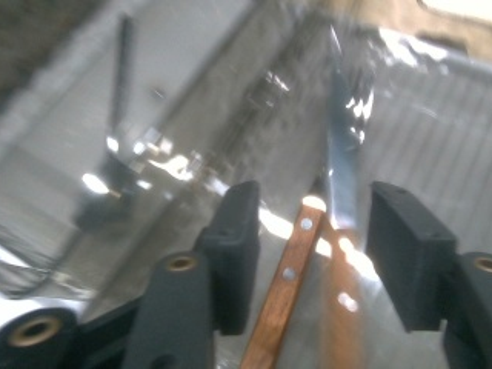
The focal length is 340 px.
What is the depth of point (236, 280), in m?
0.07
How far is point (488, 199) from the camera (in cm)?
20.0
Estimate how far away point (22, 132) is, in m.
0.24
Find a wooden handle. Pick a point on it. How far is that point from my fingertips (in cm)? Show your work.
Where the fingertips would meet: pixel (310, 204), depth: about 11.2 cm
Wooden handle: pixel (305, 226), depth: about 19.9 cm
Forward = object depth - fingertip depth = 19.9 - 11.2 = 8.7 cm
Right of the fingertips: about 0.4 cm
Down from the fingertips: about 1.9 cm
Straight-line distance = sqrt(forward^2 + right^2 + down^2) = sqrt(8.7^2 + 0.4^2 + 1.9^2) = 8.9 cm
